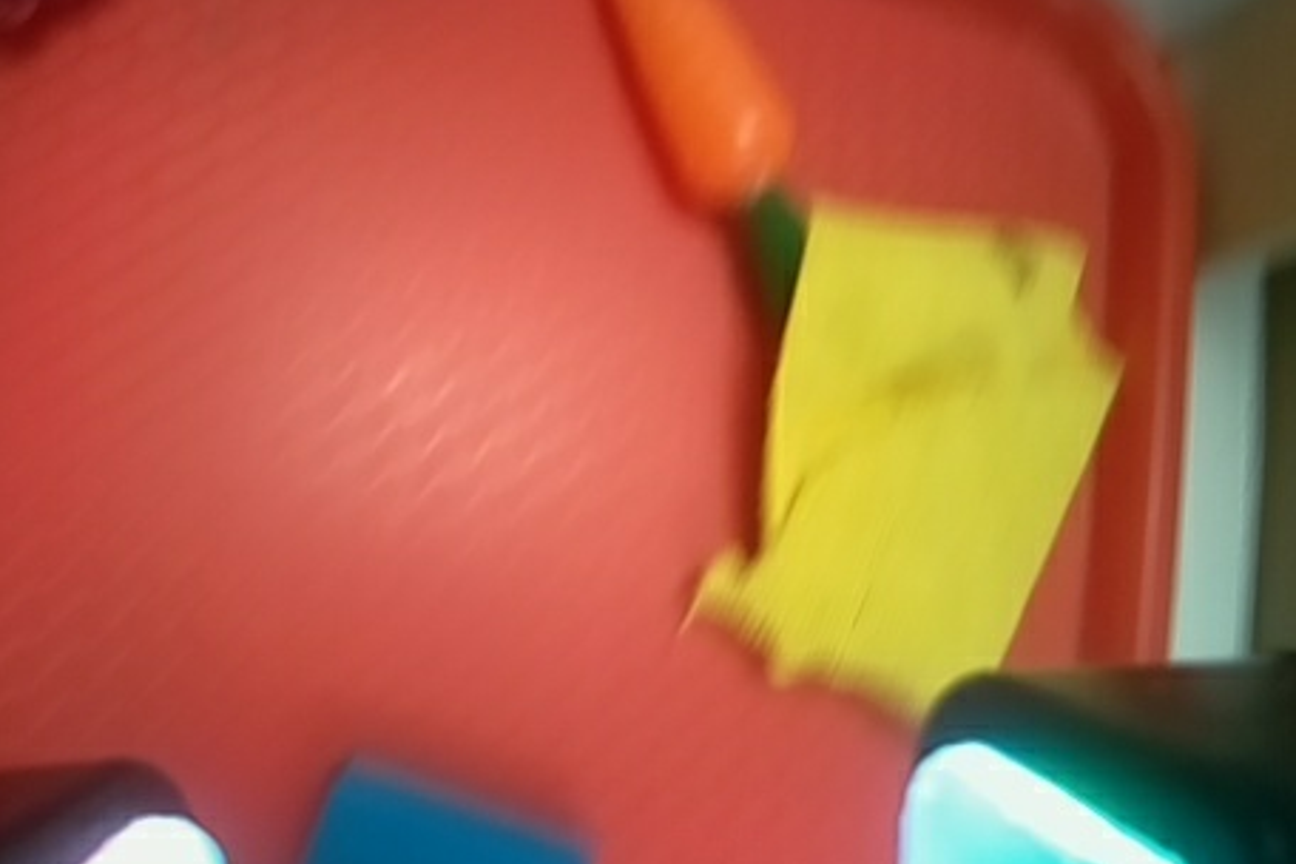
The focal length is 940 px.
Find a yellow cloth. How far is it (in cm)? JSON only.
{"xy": [945, 387], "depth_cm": 23.5}
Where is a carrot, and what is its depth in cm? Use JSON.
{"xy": [723, 117], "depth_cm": 22.3}
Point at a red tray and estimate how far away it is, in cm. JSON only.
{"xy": [243, 373], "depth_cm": 21.5}
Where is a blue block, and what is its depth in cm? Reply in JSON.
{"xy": [419, 859], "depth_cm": 20.8}
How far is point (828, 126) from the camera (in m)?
0.252
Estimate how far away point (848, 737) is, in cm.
24.0
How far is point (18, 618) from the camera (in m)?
0.201
